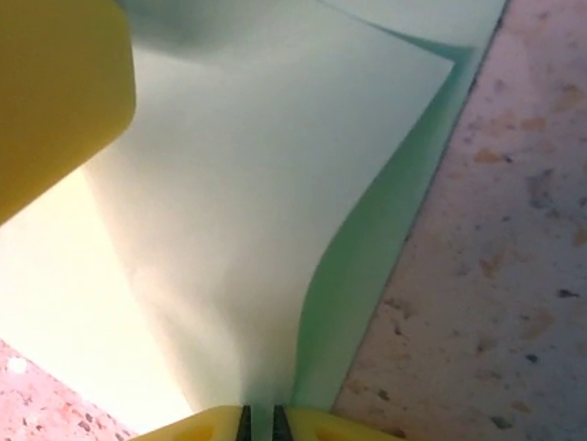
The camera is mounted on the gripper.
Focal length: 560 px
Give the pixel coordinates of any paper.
(254,165)
